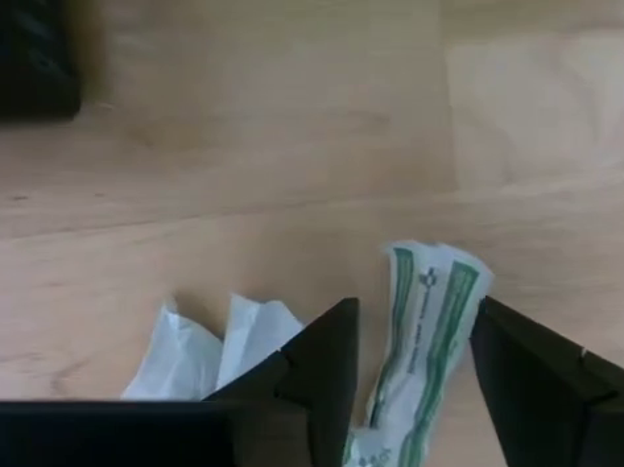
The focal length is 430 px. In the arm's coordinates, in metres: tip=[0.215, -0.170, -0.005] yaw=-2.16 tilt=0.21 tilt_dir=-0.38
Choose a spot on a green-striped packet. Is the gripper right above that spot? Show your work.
Green-striped packet: at (422, 317)
Going straight down, the gripper lands at: (414, 311)
Gap right in the image ≈ 0.002 m
Gap up in the image ≈ -0.001 m
Image right, in the arm's axes = (cos(yaw), sin(yaw)) = (cos(-2.16), sin(-2.16)) = (-0.556, -0.831)
Image up, in the arm's axes = (-sin(yaw), cos(yaw)) = (0.831, -0.556)
Move = gap right × image right + gap up × image up = 0.002 × (-0.556, -0.831) + (-0.001) × (0.831, -0.556) = (-0.002, -0.001) m
New position = tip + move = (0.215, -0.170) + (-0.002, -0.001) = (0.213, -0.171) m
Distance to move = √((-0.002)² + (-0.001)²) = 0.002 m
Lined up (within 0.02 m)? 0.002 < 0.02, so yes
